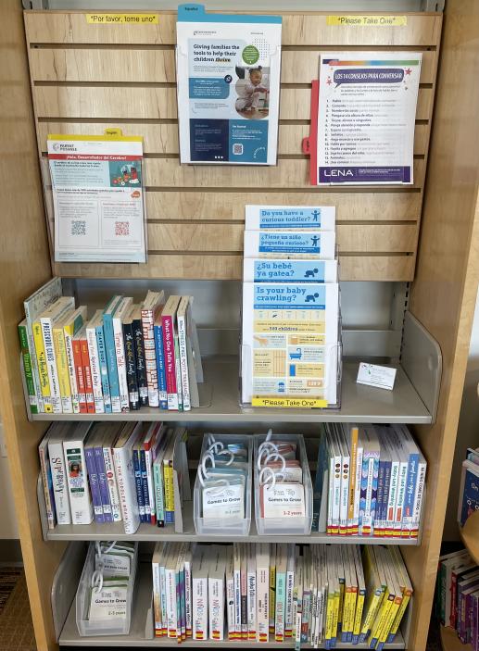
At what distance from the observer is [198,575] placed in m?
1.63

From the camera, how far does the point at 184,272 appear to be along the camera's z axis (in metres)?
1.66

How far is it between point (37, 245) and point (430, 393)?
3.84ft

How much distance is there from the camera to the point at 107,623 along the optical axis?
5.54 ft

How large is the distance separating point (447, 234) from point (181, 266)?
2.49 feet

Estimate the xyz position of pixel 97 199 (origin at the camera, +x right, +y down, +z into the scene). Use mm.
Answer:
(-409, -364, 1566)

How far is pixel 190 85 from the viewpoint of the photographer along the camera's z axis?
1479 mm

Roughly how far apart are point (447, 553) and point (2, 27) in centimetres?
227

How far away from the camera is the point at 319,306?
1447 millimetres

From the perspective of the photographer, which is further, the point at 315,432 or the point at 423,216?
the point at 315,432

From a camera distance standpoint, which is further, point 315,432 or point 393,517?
point 315,432

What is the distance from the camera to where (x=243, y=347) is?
1.46m

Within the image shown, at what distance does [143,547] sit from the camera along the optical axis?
2.03 meters

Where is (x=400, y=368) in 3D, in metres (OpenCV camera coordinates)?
(0.52, 0.14, 1.74)

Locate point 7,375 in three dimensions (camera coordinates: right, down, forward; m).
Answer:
(-0.57, 0.12, 1.34)

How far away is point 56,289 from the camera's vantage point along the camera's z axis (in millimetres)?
1622

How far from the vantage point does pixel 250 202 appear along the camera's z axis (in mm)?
1595

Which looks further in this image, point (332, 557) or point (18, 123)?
point (332, 557)

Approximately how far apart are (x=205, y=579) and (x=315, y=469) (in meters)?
0.53

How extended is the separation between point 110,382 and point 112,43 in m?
0.92

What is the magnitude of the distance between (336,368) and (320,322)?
0.13m
